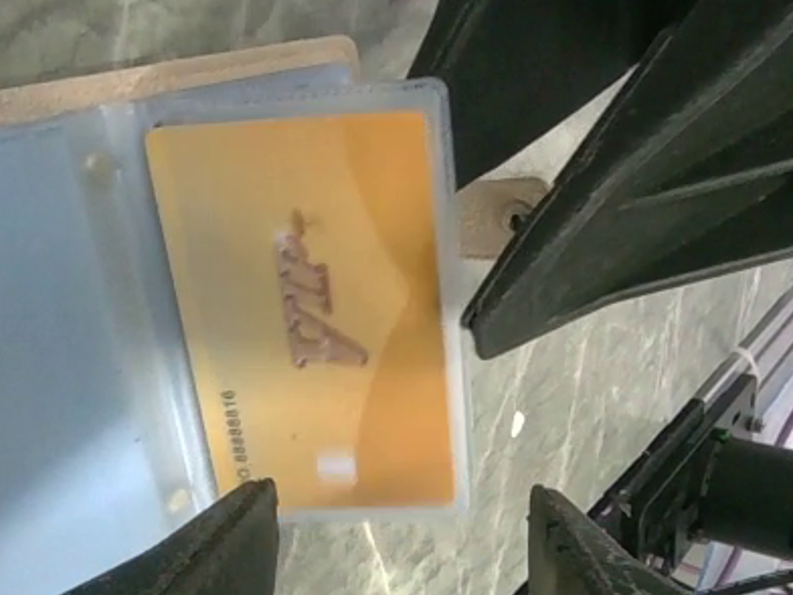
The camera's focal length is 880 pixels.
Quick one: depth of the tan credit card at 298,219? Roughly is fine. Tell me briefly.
It's about 16 centimetres away.

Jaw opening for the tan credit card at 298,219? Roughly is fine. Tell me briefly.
It's about 5 centimetres across.

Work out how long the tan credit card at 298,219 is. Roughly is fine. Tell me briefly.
I'd put the tan credit card at 298,219 at 8 centimetres.

